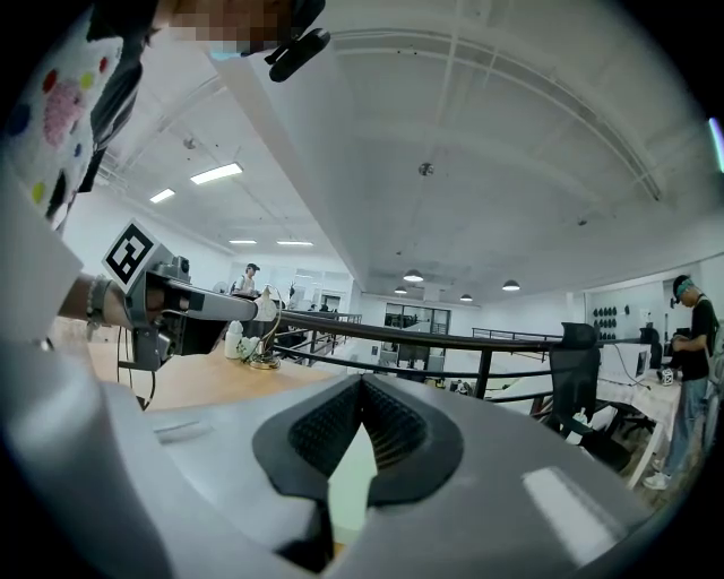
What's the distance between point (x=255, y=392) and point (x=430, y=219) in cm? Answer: 444 cm.
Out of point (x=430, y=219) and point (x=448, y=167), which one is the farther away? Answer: Point (x=430, y=219).
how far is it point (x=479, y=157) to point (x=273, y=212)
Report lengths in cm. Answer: 502 cm.
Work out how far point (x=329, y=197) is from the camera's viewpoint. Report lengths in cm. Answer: 190 cm.
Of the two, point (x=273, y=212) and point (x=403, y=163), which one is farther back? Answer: Point (x=273, y=212).
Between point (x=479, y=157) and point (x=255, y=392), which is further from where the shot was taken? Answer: Point (x=479, y=157).
